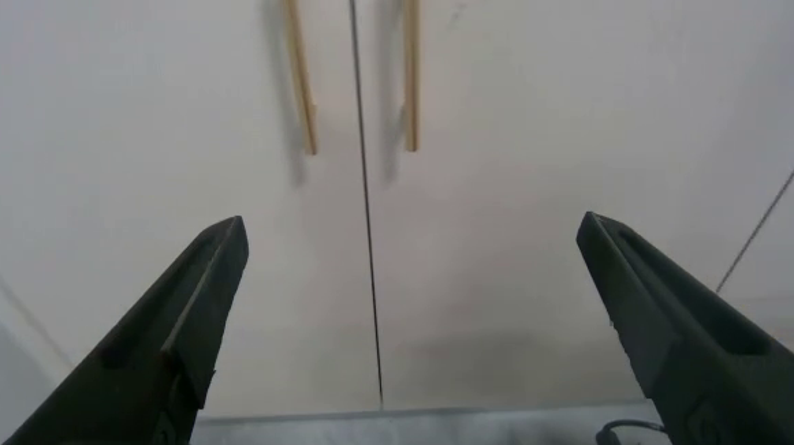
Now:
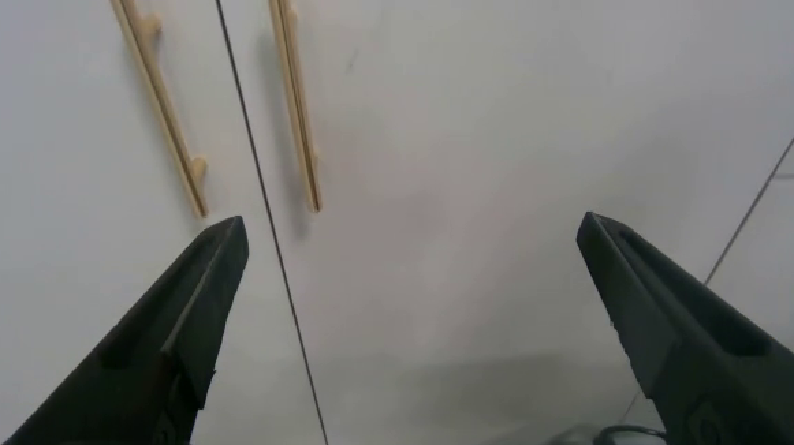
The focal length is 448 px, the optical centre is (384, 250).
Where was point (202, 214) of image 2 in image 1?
[313, 152]
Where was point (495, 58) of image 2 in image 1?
[574, 15]
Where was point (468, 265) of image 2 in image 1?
[529, 211]
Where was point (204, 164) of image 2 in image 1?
[315, 108]
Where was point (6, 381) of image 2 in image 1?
[103, 319]
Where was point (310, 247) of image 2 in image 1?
[393, 191]
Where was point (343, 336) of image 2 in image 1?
[409, 281]
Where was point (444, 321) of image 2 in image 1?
[502, 267]
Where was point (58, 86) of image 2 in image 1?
[205, 35]
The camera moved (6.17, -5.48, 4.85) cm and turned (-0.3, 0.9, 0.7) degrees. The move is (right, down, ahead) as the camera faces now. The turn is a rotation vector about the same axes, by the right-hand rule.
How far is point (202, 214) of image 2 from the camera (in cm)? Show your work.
In image 1: (313, 152)
Lens distortion: small
Without the rotation = (313, 152) rotated by (0.3, -0.9, -0.7) degrees = (304, 150)
Disparity in x = 304 - 202 = 102 px
Pixels from centre = 304 - 384 = -80 px
Depth = (focal length * move right - pixels from centre * move ahead) / disparity = (448 * 6.17 - (-80) * 4.85) / 102 = (2764.16 - (-388)) / 102 = 3152.16 / 102 = 30.9 cm
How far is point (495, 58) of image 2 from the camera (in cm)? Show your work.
In image 1: (574, 15)
Lens distortion: small
Without the rotation = (574, 15) rotated by (0.3, -0.9, -0.7) degrees = (563, 11)
Disparity in x = 563 - 495 = 68 px
Pixels from centre = 563 - 384 = 179 px
Depth = (focal length * move right - pixels from centre * move ahead) / disparity = (448 * 6.17 - 179 * 4.85) / 68 = (2764.16 - 868.15) / 68 = 1896.01 / 68 = 27.9 cm
